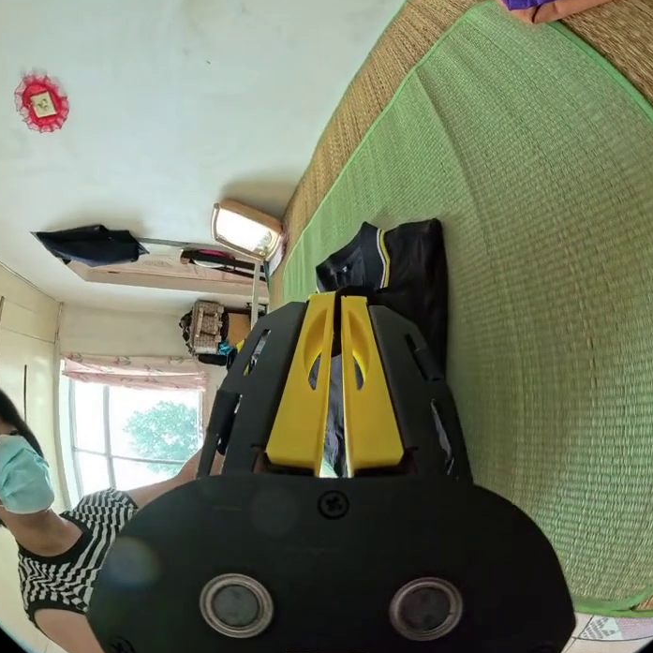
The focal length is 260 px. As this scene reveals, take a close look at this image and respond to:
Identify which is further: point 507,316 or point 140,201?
point 140,201

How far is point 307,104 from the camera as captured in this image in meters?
0.707

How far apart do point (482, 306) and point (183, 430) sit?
4.181 meters

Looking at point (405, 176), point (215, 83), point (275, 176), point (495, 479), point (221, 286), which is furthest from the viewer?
point (221, 286)

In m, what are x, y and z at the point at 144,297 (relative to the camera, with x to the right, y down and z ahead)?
(-2.241, -0.318, 2.762)

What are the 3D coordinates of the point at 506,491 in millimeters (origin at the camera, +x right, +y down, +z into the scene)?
(195, 185, 216)

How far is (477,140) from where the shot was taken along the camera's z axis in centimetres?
27.0

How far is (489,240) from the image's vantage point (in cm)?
27.6

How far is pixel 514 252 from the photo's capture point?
244 mm

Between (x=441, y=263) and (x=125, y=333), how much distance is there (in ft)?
13.801

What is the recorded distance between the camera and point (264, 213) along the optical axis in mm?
1348

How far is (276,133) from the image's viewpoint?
0.831m

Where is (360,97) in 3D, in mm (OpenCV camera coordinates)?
(100, -665, 582)

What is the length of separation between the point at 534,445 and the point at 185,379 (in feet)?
12.780

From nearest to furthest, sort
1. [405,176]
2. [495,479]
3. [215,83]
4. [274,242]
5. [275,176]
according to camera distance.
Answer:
[495,479], [405,176], [215,83], [275,176], [274,242]

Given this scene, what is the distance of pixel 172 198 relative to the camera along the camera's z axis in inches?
45.00

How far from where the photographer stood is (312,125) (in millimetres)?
805

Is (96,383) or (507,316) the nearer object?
(507,316)

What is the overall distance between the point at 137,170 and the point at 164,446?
379.5 centimetres

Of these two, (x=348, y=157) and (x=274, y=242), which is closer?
(x=348, y=157)

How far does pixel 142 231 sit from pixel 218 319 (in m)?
1.605

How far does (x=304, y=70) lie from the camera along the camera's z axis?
0.561m

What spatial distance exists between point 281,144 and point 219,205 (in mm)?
478
